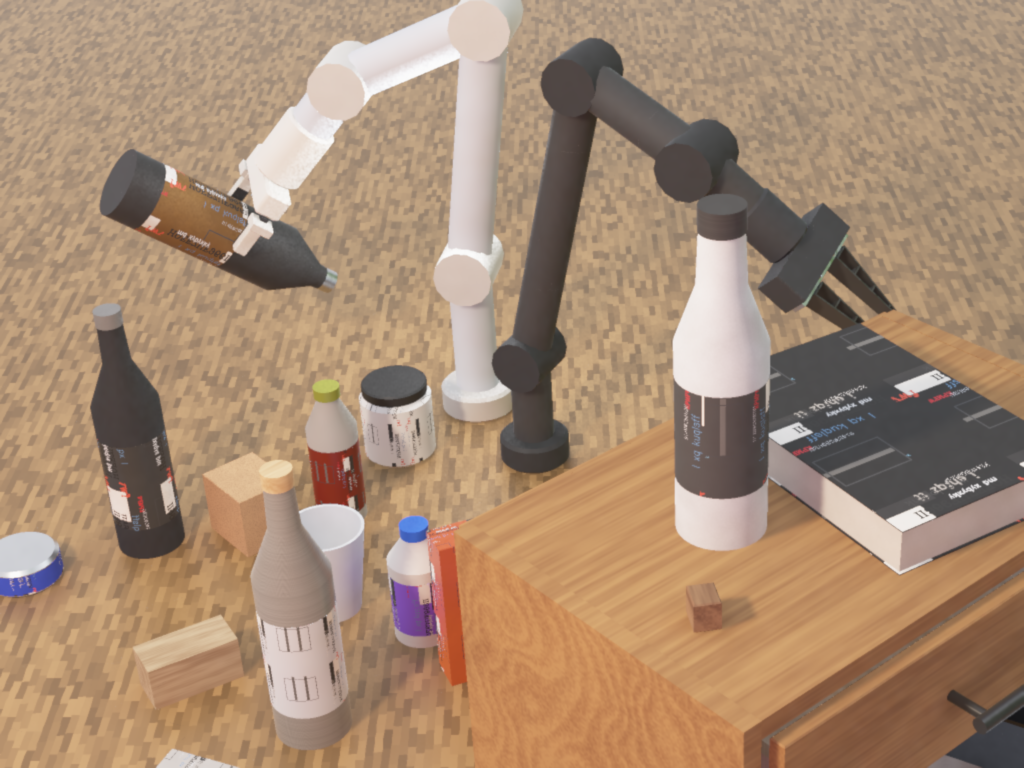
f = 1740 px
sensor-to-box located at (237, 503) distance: 194 cm
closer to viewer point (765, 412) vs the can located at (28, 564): Point (765, 412)
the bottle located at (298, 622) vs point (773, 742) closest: Point (773, 742)
